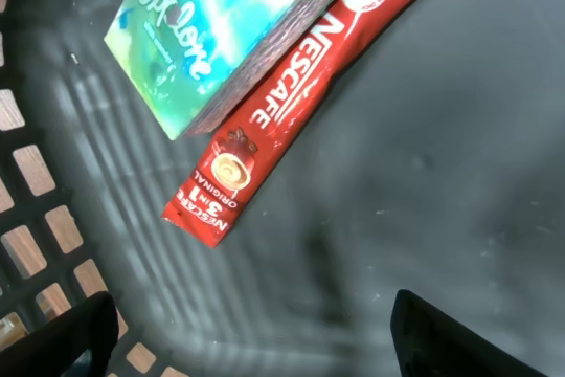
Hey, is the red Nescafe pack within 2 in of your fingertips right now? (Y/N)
N.
